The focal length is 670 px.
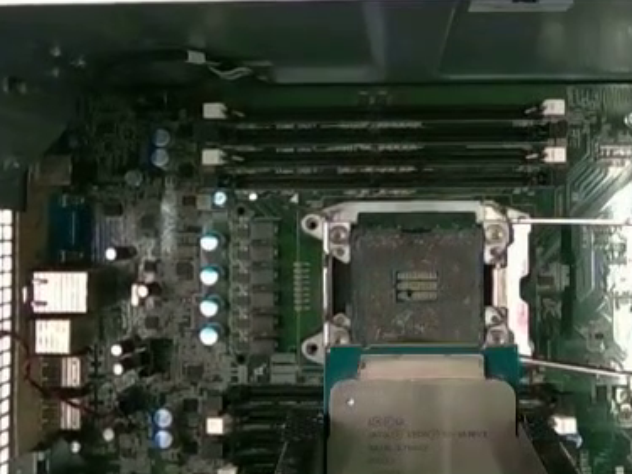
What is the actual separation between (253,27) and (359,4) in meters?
0.07

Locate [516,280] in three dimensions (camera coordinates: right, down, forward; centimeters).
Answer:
(8.9, 1.9, 29.1)

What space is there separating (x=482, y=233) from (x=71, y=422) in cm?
19.6

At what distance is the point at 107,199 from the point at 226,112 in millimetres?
71

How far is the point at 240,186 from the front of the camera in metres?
0.31

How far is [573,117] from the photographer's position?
29.1cm

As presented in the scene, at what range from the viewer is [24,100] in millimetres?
235

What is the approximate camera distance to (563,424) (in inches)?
10.96

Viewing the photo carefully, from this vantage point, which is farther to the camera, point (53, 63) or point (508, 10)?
point (53, 63)

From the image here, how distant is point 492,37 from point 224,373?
7.35 inches

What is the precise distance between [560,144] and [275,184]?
0.416ft

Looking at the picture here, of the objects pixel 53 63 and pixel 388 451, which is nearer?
pixel 388 451

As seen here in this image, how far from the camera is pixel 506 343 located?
289mm

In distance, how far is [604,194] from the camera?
29.0 centimetres

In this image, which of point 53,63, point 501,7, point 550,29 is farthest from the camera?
point 53,63

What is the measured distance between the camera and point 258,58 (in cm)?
27.1

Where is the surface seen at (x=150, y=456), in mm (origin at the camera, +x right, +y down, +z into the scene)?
(-73, 98, 317)

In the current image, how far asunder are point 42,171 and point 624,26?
0.774 ft

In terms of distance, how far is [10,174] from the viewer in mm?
257

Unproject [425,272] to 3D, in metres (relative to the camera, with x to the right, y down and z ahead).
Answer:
(0.049, 0.016, 0.297)

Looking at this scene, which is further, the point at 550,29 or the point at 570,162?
the point at 570,162

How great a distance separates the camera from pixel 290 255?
12.08 inches

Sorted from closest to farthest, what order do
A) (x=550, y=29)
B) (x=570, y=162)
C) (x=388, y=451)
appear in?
(x=388, y=451) → (x=550, y=29) → (x=570, y=162)
